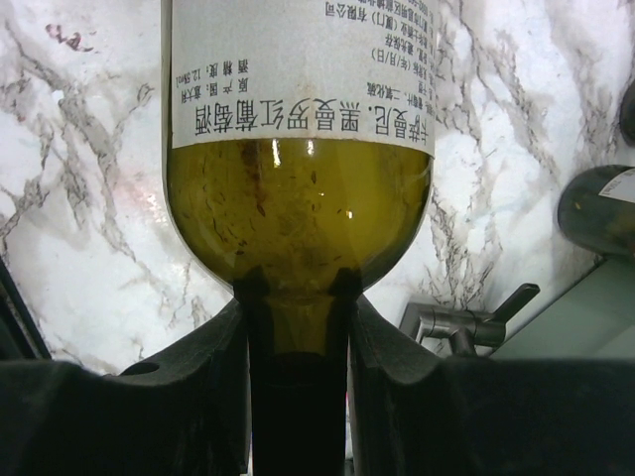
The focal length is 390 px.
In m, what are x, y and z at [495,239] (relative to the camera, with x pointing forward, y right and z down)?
(0.332, 0.150, -0.001)

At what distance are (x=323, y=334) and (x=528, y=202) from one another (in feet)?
0.945

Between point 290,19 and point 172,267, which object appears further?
point 172,267

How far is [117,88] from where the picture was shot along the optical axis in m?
0.245

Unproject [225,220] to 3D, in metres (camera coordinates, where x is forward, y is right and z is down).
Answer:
(0.088, -0.022, -0.005)

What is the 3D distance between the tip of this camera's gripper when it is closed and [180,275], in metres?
0.173

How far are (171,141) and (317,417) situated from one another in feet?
0.276

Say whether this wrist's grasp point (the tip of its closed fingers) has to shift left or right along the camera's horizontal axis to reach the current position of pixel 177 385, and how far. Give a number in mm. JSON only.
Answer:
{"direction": "left", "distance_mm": 17}

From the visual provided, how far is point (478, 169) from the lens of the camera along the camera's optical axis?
309mm

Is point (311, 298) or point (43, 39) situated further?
point (43, 39)

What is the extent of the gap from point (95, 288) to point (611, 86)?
43.0 cm

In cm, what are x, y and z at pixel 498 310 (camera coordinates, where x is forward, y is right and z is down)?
(32.6, 15.0, 5.9)

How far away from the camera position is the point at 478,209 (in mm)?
321

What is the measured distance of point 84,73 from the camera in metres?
0.239

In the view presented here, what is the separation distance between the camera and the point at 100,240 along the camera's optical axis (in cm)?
27.2

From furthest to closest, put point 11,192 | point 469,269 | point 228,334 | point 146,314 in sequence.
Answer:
1. point 469,269
2. point 146,314
3. point 11,192
4. point 228,334

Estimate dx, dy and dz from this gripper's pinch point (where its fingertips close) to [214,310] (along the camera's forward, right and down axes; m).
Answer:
(0.155, -0.077, 0.035)

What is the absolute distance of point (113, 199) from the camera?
26.5 centimetres

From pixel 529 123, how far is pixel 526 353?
190 millimetres

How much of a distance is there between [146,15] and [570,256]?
1.270 ft

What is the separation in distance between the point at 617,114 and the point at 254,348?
0.362 metres

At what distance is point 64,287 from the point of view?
0.277 metres

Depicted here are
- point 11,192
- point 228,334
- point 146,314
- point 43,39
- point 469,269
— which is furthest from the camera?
point 469,269

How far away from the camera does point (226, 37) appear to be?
7.6 cm

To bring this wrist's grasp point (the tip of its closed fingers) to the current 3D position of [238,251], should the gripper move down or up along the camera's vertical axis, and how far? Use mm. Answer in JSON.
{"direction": "up", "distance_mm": 17}

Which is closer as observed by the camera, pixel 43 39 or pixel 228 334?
pixel 228 334

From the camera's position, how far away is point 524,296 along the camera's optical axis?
30.3 centimetres
